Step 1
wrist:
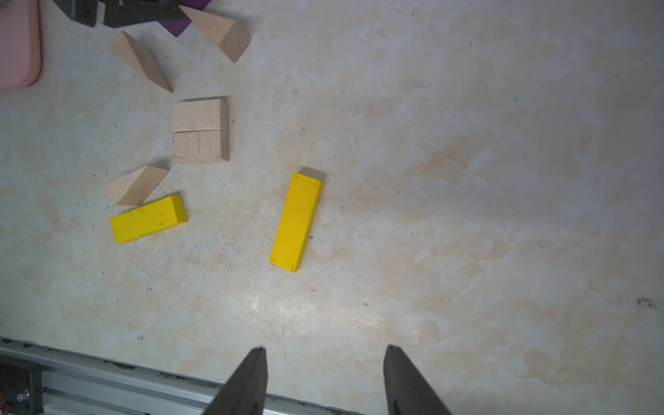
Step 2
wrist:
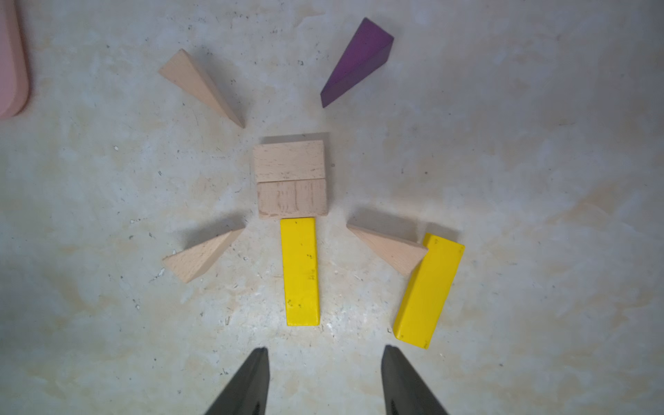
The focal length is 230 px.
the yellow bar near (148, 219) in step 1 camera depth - 26.3 centimeters
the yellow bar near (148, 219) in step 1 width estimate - 3.1 centimeters
